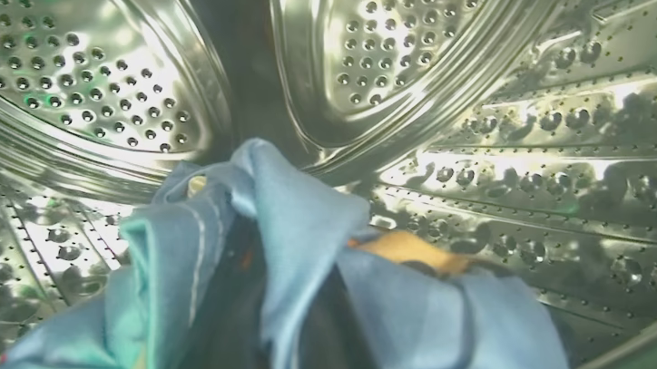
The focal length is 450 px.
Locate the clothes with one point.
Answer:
(480, 358)

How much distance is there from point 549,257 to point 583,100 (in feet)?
0.319

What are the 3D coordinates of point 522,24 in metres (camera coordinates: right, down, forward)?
(0.135, -0.112, 0.311)

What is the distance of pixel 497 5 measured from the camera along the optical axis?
0.314 meters

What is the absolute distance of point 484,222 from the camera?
0.299 metres

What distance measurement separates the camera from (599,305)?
0.753 ft

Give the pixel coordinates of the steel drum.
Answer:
[9,48]

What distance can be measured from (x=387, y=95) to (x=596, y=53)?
0.454 ft

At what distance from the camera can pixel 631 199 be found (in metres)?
0.235

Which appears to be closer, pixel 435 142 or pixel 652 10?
pixel 652 10

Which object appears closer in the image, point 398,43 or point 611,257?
point 611,257

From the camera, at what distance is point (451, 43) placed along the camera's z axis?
326mm

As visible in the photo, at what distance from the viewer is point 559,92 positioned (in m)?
0.289

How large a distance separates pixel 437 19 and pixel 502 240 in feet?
0.516

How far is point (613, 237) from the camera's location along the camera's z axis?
0.776 ft

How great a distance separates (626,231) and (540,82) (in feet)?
0.384

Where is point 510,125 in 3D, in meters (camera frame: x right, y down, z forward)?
(0.124, -0.041, 0.313)

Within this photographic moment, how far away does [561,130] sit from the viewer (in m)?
0.281
